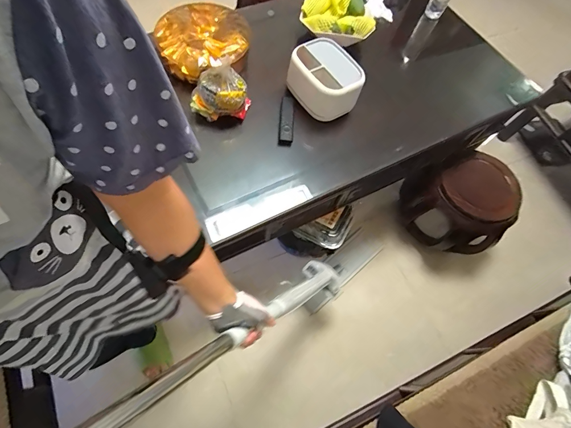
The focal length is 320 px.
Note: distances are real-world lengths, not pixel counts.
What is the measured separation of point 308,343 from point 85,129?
3.995 feet

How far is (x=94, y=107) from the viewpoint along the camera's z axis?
0.210m

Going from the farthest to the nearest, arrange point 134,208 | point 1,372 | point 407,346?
1. point 407,346
2. point 1,372
3. point 134,208

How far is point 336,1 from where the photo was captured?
1.066 meters

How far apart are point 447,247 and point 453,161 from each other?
13.08 inches

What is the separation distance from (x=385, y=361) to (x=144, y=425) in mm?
896

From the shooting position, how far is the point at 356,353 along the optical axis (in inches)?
49.48

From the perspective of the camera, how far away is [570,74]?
1.383 m

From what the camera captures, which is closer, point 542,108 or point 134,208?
point 134,208

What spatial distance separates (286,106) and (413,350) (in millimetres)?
1009

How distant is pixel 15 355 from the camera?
0.503 metres

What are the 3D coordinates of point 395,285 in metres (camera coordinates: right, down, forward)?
(0.457, 0.298, 1.378)

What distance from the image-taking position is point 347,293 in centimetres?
138.5

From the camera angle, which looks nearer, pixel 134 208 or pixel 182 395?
pixel 134 208

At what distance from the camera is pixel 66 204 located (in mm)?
408

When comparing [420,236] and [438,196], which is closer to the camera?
[438,196]

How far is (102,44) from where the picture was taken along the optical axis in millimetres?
189

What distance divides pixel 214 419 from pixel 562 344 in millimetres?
1039

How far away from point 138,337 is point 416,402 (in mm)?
869

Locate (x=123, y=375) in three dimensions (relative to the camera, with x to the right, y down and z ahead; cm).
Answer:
(-77.6, 77.4, 149.1)

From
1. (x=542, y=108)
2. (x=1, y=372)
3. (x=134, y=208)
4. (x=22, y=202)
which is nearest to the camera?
(x=22, y=202)

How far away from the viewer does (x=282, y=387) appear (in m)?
1.162

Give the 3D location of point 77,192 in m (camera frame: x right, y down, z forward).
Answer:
(-0.281, -0.029, 0.416)
